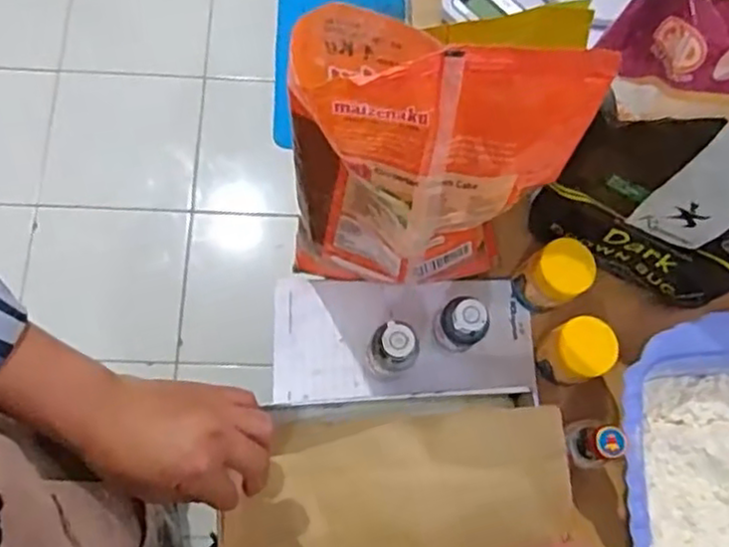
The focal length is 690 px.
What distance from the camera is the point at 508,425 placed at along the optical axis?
47.2 cm

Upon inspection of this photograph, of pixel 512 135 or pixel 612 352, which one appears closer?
pixel 512 135

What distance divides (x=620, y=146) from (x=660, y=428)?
9.15 inches

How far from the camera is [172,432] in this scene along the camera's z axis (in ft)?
1.35

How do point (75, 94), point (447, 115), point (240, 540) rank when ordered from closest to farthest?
point (447, 115) < point (240, 540) < point (75, 94)

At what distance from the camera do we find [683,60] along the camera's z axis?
1.539 ft

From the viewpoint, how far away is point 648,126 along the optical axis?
424 mm

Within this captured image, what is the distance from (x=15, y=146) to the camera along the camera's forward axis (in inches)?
58.96

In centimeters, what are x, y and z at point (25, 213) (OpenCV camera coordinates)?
(-66.1, -11.7, 135.1)

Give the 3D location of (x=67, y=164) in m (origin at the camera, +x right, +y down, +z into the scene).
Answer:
(-0.650, -0.238, 1.513)

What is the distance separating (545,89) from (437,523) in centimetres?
30.3

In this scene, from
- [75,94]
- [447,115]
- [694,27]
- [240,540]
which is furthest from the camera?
[75,94]

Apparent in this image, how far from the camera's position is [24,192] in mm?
1514

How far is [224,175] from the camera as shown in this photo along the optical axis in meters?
1.53

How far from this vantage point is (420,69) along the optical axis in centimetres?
34.0

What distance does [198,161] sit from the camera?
153.2 centimetres

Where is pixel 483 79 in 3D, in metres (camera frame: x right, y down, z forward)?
(0.062, -0.100, 0.358)

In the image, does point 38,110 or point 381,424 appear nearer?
point 381,424

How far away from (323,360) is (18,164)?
1.24m

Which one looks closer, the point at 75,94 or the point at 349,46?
the point at 349,46

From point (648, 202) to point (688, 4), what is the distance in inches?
5.24

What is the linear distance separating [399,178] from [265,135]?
1.15 meters

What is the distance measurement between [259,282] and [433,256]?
1.01m
